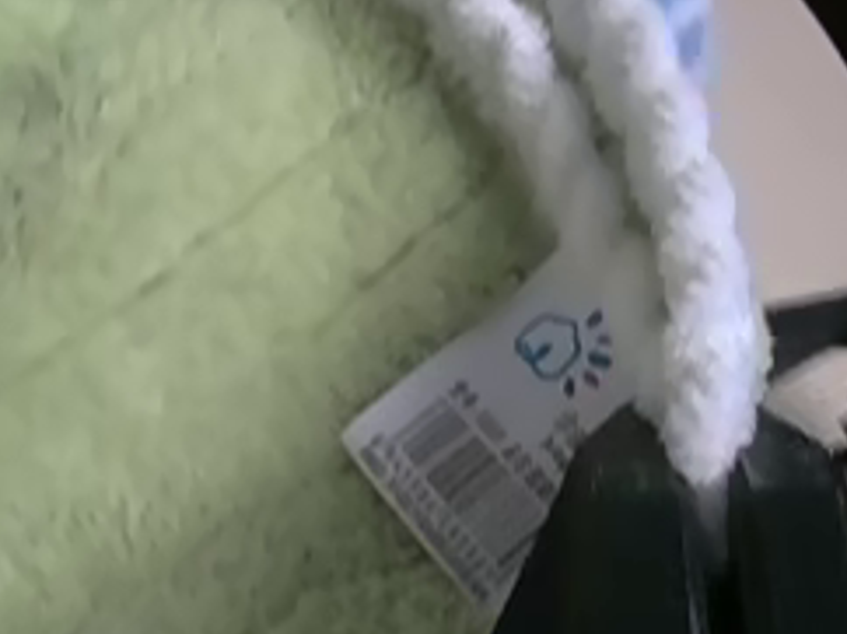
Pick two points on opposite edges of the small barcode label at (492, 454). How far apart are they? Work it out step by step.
Real span ~ 2.4 cm
Endpoints: (406, 527), (613, 355)
Apparent span = sqrt((613 - 406)**2 + (527 - 355)**2) = 269 px
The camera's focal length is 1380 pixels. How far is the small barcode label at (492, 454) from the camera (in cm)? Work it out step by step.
Depth = focal length * real span / apparent span = 1380 * 2.4 / 269 = 12.3 cm
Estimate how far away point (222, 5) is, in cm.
11.5
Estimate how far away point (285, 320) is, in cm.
12.3
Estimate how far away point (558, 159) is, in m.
0.114
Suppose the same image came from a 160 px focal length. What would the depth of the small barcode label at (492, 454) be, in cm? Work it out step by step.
Depth = focal length * real span / apparent span = 160 * 2.4 / 269 = 1.4 cm
